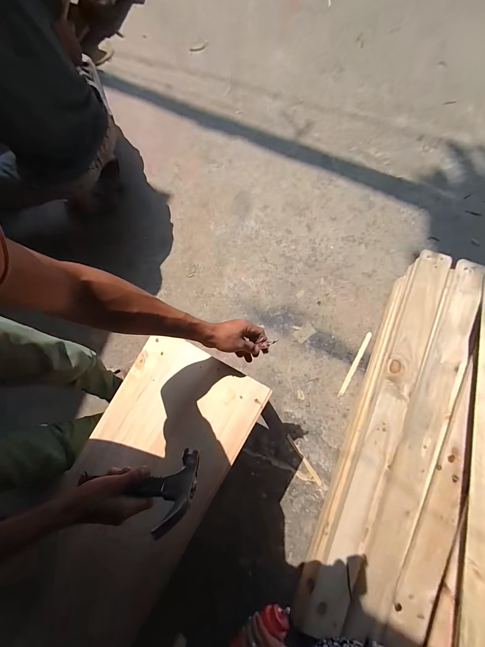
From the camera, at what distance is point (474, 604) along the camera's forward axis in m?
0.724

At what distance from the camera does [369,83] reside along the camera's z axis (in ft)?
4.791

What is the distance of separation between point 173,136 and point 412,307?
48.49 inches

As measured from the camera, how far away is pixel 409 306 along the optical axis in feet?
3.201

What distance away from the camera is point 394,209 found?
1.276 meters

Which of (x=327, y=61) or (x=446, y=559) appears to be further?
(x=327, y=61)

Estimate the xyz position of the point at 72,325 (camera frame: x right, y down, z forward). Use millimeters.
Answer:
(-650, 12, 1048)

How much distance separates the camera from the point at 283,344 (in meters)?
1.106

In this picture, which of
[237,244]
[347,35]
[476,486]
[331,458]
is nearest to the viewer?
[476,486]

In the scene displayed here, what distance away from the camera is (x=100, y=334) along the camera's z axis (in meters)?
1.083

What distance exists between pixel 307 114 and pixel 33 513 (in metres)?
1.691

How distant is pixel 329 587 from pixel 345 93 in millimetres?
1968

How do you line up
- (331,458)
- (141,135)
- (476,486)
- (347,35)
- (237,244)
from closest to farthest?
1. (476,486)
2. (331,458)
3. (237,244)
4. (141,135)
5. (347,35)

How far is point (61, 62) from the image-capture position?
0.840 metres

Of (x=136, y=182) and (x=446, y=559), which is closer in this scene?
(x=446, y=559)

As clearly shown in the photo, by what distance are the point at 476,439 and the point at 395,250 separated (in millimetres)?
735

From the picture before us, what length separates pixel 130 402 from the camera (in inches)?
24.42

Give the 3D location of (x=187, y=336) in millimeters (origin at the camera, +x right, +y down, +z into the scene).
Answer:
(-102, 26, 512)

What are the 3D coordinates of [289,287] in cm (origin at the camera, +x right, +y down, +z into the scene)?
(18.1, -13.6, 116.8)

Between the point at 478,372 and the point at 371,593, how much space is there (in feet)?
2.342

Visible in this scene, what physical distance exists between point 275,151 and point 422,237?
0.728 meters

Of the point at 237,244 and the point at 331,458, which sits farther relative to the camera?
the point at 237,244

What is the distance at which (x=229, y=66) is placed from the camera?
4.887 feet
